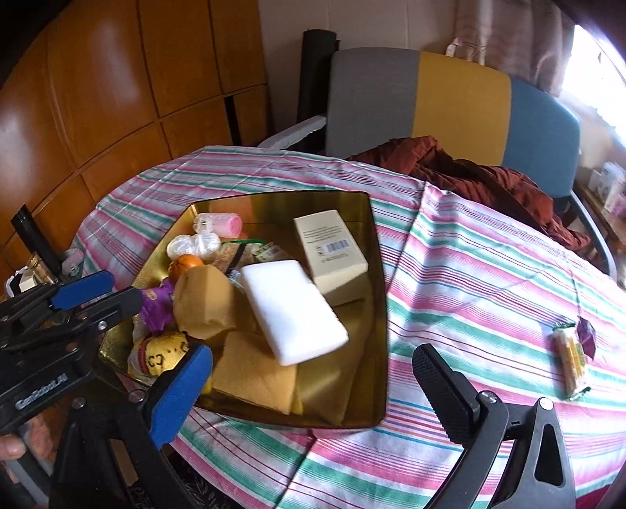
the cream box span across = 5.2 centimeters.
the striped cloth depth value = 26.5 centimeters.
depth at the gold tray = 23.8 centimeters.
